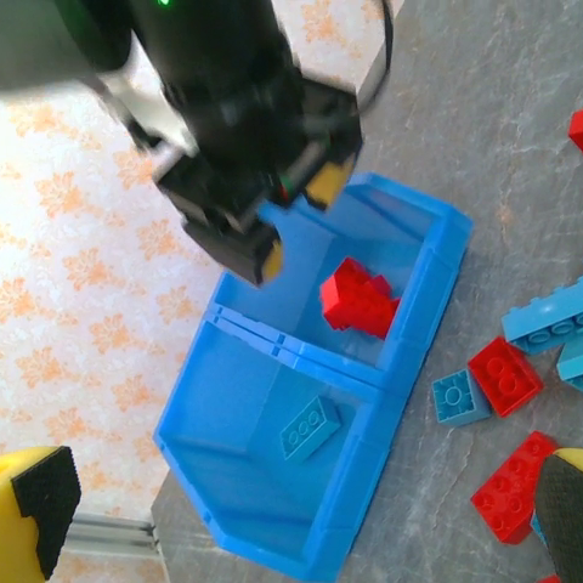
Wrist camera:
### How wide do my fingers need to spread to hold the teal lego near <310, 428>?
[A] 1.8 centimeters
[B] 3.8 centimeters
B

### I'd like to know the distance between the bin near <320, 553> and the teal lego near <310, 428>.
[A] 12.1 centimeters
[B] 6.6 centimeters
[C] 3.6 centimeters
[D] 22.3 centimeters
A

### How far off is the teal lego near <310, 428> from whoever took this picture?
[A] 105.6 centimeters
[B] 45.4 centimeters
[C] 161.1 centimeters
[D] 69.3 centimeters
B

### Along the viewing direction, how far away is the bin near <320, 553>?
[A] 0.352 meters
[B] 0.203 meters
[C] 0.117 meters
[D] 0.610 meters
A

